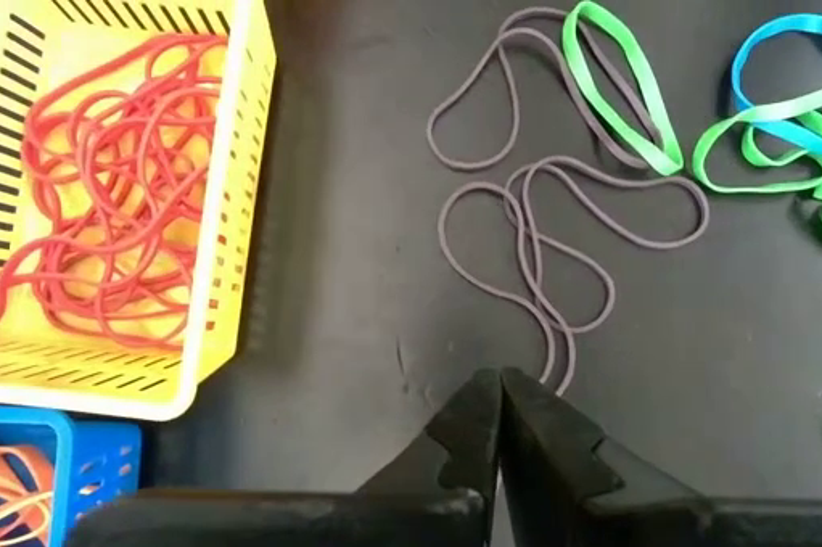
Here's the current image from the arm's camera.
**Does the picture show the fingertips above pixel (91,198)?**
No.

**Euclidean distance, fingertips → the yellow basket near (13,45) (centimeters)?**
22.3 centimeters.

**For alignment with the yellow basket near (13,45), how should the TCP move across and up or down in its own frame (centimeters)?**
17.5 centimeters left; 7.7 centimeters up.

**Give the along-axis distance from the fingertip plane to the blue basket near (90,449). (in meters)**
0.033 meters.

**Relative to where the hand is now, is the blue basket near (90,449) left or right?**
Left.

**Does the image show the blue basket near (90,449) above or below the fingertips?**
Below.

